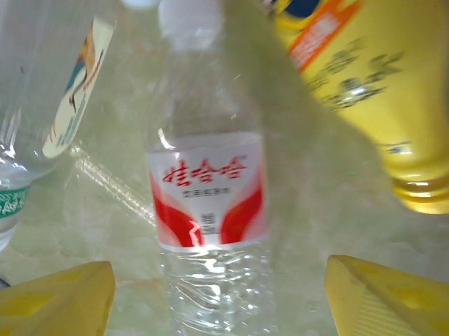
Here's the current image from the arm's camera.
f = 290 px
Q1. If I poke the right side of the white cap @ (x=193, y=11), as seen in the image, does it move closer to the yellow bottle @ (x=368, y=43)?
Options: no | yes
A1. no

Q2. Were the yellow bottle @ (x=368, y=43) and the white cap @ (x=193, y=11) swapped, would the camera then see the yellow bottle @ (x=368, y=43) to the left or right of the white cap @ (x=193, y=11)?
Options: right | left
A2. left

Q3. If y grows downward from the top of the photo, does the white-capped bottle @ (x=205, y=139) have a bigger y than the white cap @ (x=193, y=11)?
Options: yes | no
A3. yes

